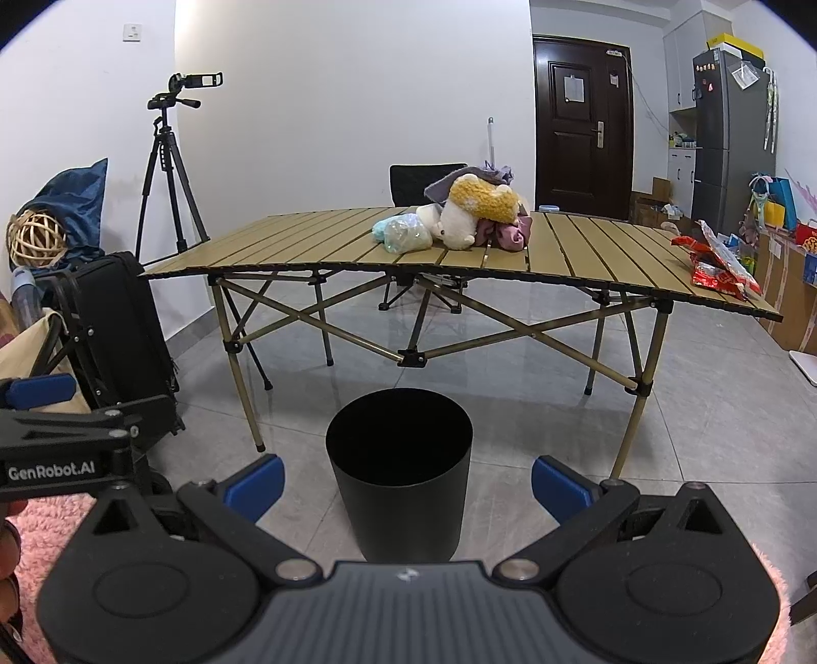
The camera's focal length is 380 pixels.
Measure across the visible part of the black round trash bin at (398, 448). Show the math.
Real span ≈ 18.1 cm
Edges: (335, 476), (467, 476)
Span in the image = 467 - 335 = 132 px
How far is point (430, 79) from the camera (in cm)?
164.0
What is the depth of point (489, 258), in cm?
50.6
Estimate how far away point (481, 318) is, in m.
1.483
